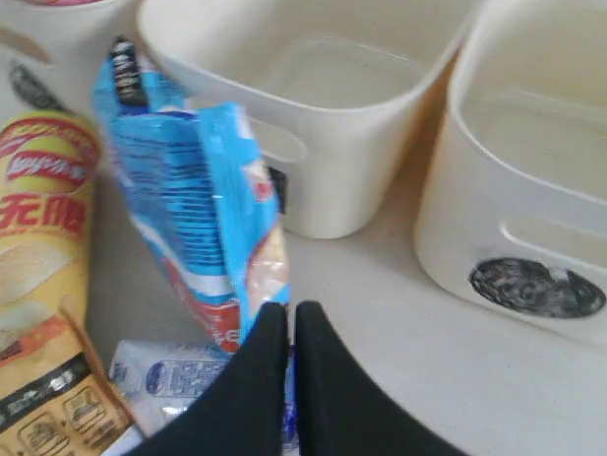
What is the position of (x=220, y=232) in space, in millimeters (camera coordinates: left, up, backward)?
(36, -2, -209)

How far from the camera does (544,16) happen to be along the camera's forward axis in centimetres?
37.6

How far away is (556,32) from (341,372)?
40.1cm

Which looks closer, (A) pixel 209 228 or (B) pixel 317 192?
(A) pixel 209 228

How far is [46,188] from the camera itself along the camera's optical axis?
0.314m

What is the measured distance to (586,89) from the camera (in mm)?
410

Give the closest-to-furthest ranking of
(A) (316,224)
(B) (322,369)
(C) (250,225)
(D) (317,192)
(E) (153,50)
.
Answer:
(B) (322,369) < (C) (250,225) < (E) (153,50) < (D) (317,192) < (A) (316,224)

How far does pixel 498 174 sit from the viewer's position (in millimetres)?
216

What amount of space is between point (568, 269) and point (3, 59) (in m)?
0.403

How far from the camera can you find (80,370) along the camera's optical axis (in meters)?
0.229

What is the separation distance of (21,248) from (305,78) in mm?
284

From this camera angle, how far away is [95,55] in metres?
0.314

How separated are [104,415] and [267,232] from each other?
0.116m

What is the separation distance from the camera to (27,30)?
1.002 feet

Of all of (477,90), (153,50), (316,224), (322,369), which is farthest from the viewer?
(477,90)

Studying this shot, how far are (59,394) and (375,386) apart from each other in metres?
0.188

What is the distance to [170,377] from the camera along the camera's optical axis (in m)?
0.256

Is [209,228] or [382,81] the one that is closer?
[209,228]

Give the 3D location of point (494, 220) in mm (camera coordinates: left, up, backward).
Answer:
(-94, 4, -242)

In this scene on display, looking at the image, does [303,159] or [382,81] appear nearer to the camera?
[303,159]

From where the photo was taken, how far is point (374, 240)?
359 millimetres

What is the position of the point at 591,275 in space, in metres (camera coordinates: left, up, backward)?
(-0.143, -0.023, -0.246)

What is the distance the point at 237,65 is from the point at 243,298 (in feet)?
0.840
